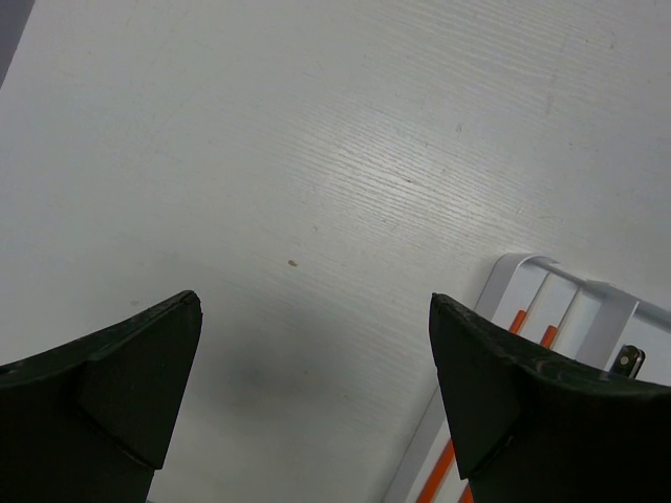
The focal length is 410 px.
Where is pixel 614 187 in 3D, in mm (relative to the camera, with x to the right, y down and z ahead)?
(202, -48, 286)

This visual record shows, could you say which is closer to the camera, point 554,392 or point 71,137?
point 554,392

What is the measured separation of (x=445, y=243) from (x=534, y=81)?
13.0cm

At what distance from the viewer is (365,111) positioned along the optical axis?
0.956 feet

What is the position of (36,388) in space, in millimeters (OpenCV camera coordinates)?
(-48, 22, 67)

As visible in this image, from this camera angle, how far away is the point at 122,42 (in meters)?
0.297

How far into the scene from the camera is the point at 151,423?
10.9cm

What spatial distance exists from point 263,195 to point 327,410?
162 mm

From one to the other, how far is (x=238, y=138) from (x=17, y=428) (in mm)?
258

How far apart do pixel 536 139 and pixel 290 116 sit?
0.174 meters

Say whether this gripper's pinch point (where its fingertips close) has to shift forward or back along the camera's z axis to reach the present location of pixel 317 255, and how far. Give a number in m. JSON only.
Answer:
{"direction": "forward", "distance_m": 0.146}

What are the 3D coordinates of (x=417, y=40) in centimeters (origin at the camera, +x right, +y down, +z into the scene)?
(6.4, -15.2, 28.9)

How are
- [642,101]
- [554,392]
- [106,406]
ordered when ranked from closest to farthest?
[554,392] < [106,406] < [642,101]

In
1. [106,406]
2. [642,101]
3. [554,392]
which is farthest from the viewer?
[642,101]

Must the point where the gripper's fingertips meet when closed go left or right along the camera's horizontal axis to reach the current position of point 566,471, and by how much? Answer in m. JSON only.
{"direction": "right", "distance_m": 0.044}

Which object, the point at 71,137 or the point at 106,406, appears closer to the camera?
the point at 106,406

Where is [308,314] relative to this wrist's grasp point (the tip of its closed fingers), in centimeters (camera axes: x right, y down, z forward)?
(-0.8, 2.6, 14.7)

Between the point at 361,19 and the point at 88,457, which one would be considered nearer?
the point at 88,457

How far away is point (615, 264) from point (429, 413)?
16.9cm

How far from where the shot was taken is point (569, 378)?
0.072 m

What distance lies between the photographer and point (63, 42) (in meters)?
0.299

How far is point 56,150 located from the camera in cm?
30.1

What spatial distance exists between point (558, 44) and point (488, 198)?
11.8 centimetres

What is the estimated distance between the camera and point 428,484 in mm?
294

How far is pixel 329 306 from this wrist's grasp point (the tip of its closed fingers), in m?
0.148

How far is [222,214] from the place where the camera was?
29.7cm

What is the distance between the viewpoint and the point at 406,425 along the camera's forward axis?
0.971ft
